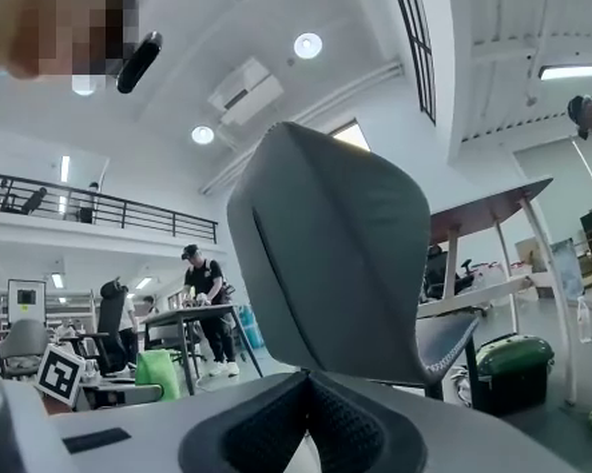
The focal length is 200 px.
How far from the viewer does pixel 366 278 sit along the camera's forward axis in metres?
0.22

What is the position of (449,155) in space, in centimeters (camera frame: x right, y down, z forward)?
(252.9, -145.7, 285.3)

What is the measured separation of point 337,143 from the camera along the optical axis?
263 millimetres

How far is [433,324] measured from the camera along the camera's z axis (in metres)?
0.40

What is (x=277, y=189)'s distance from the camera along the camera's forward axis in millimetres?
313

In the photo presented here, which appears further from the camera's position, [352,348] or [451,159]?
[451,159]

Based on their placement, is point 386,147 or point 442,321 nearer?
point 442,321

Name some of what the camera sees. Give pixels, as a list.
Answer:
- green-lidded box (512, 366)

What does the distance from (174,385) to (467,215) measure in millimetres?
964

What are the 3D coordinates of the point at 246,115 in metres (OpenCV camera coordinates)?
(-1.222, -3.011, 4.741)

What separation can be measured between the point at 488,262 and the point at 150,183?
7541 mm

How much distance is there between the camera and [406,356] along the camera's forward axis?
0.589ft

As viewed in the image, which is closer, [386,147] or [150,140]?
[386,147]

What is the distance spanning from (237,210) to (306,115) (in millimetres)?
5113

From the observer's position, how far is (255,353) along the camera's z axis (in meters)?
2.90

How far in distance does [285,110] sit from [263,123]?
72.4 cm

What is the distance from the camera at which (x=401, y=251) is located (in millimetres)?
214

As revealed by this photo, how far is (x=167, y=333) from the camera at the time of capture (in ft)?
6.75
